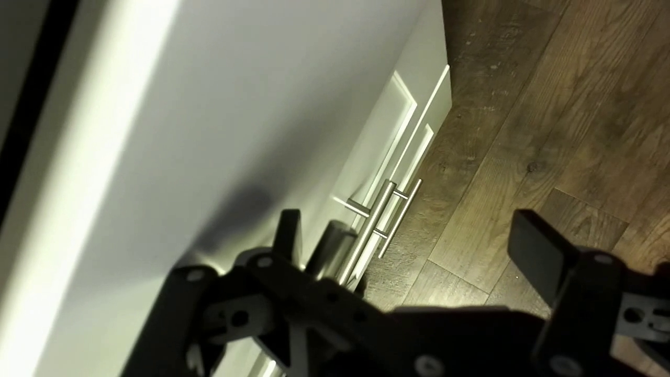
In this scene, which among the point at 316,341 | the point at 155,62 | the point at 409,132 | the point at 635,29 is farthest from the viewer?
the point at 635,29

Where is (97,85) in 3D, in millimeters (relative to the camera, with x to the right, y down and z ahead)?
(-44, -19, 71)

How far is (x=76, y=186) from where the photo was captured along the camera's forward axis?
0.246 feet

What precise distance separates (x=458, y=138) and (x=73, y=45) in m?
0.889

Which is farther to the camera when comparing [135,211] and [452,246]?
[452,246]

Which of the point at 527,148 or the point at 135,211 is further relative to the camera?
the point at 527,148

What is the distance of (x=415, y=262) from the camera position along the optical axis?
924 millimetres

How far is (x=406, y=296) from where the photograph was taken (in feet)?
3.061

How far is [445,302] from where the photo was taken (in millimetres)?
905

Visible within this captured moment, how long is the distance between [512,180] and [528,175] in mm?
35

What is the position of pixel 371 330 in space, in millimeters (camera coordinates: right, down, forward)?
(7, 30, 81)

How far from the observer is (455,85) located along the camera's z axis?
89.1 cm

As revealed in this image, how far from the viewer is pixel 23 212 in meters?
0.076

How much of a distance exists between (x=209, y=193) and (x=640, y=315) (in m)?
0.131

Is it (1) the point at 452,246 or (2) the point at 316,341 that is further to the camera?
(1) the point at 452,246

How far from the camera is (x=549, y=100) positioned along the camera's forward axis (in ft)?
2.724

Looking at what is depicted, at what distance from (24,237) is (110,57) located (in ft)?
0.132

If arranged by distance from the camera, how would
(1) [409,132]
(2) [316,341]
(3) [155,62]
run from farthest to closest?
(1) [409,132], (2) [316,341], (3) [155,62]

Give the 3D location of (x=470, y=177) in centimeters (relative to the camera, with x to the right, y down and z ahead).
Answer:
(30.6, -2.7, 88.3)

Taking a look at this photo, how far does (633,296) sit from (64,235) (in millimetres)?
146

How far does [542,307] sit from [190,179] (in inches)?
36.45

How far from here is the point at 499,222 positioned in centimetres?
86.5

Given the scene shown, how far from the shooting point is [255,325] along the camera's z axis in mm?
115
